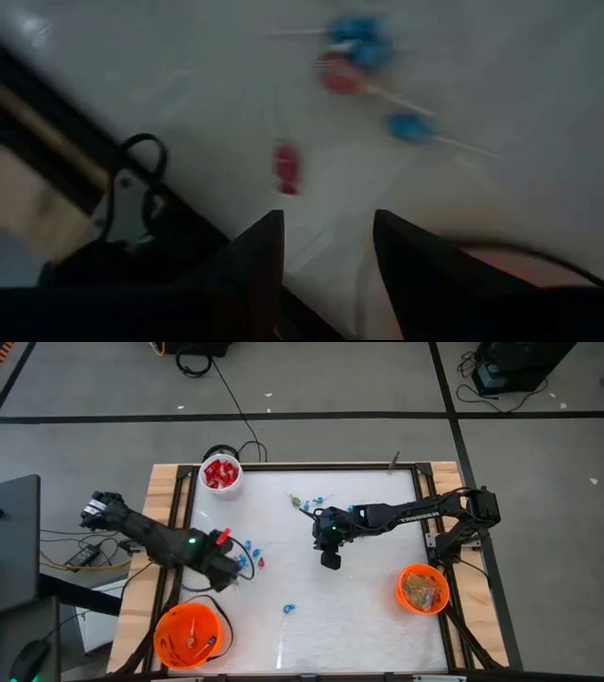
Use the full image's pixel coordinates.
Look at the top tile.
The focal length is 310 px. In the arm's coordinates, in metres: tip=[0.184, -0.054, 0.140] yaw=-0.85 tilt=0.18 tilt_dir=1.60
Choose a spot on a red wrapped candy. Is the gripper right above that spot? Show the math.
Red wrapped candy: at (286, 169)
Spot straight below the gripper: (342, 154)
Gap right in the image ≈ -0.049 m
Gap up in the image ≈ -0.014 m
Image right, in the arm's axes = (cos(yaw), sin(yaw)) = (cos(-0.85), sin(-0.85)) = (0.660, -0.751)
Image up, in the arm's axes = (-sin(yaw), cos(yaw)) = (0.751, 0.660)
Move = gap right · image right + gap up · image up = -0.049 · (0.660, -0.751) + (-0.014) · (0.751, 0.660) = (-0.043, 0.028) m
Goal = tip + move = (0.184, -0.054) + (-0.043, 0.028) = (0.141, -0.026) m
Distance to move = √((-0.043)² + 0.028²) = 0.051 m
Lined up (within 0.02 m)? 0.051 ≥ 0.02, so no
